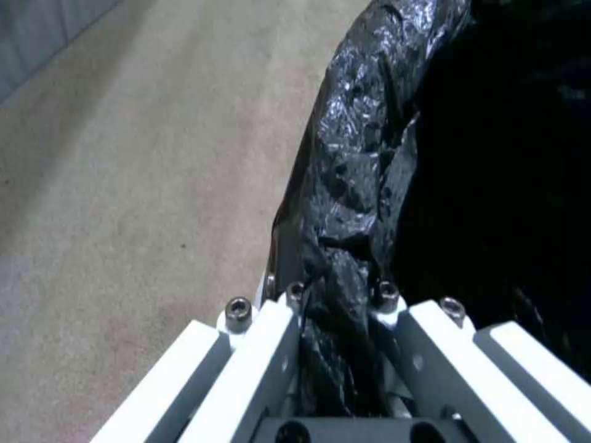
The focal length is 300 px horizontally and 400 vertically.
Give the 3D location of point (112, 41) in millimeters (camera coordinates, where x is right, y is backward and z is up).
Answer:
(-411, -663, 297)

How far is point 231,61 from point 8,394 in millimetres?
599

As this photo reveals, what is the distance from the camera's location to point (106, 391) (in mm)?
381

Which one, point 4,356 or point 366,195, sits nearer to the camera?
point 366,195

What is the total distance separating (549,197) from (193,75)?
0.66 meters

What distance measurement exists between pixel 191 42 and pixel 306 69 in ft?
0.93

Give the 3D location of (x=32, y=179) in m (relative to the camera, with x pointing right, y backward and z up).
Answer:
(-0.431, -0.484, 0.048)

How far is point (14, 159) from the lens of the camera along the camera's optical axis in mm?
493

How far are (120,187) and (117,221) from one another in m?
0.05

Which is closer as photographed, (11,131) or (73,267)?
(73,267)

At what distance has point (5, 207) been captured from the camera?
456 millimetres

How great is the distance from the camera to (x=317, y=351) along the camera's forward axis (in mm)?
92

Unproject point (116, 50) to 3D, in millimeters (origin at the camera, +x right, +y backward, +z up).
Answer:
(-397, -654, 278)

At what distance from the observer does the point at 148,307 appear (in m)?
0.44

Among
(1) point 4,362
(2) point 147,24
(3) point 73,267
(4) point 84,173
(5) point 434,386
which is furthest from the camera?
(2) point 147,24

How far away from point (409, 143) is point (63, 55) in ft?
2.47

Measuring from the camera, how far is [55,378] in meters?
0.38

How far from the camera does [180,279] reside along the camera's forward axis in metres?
0.46

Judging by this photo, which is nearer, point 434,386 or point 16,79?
point 434,386

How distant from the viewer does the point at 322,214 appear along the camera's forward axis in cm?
10.4

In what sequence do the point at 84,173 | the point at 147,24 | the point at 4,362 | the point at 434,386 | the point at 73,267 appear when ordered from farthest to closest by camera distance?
the point at 147,24 → the point at 84,173 → the point at 73,267 → the point at 4,362 → the point at 434,386

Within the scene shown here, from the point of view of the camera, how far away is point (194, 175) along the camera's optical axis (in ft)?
1.82

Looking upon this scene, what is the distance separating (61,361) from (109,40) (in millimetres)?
530
